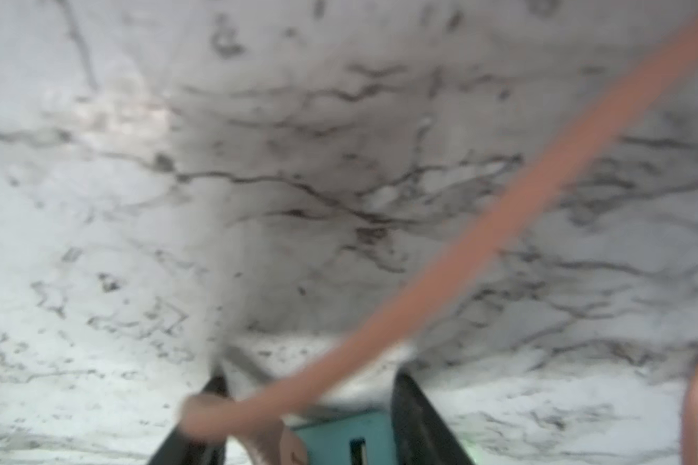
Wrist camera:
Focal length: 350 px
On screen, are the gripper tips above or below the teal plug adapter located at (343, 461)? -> Above.
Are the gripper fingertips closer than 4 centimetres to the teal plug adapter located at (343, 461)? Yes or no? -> Yes.
